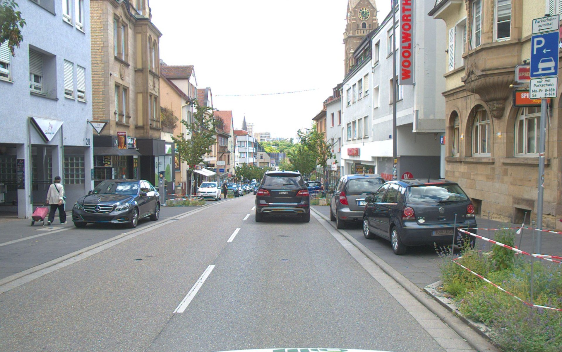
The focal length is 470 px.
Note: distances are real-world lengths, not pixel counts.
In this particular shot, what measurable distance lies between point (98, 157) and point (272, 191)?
13295 mm

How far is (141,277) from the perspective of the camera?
7.49m

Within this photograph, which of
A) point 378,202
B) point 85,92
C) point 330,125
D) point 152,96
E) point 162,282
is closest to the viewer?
point 162,282

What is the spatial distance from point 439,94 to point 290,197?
10516mm

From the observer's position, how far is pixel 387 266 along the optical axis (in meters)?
8.38

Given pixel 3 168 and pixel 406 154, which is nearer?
pixel 3 168

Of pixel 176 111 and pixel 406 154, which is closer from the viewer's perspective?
pixel 406 154

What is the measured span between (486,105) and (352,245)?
7.71 m

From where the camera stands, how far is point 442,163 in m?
22.5

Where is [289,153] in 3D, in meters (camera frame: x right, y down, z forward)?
(0.45, -1.97, 50.47)

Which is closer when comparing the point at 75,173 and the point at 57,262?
the point at 57,262

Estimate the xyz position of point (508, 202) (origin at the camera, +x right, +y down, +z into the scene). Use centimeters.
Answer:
(672, 85, 1426)

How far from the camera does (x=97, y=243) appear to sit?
37.2 feet

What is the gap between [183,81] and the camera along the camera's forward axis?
162ft

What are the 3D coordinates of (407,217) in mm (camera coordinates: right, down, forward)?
(2367, 811, 9154)

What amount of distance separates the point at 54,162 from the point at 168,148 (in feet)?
50.3

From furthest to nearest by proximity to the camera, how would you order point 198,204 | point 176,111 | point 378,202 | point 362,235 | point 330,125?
point 330,125, point 176,111, point 198,204, point 362,235, point 378,202

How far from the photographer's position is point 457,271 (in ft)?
21.5

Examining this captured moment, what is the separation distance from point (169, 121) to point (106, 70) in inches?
558

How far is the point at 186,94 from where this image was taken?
49.5 meters

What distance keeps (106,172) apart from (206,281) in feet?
78.5

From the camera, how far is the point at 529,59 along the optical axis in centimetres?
1301

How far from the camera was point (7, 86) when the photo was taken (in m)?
15.5
